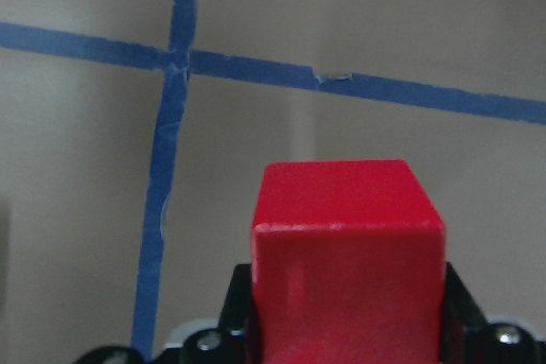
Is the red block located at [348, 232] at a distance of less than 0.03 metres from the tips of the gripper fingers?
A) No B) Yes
A
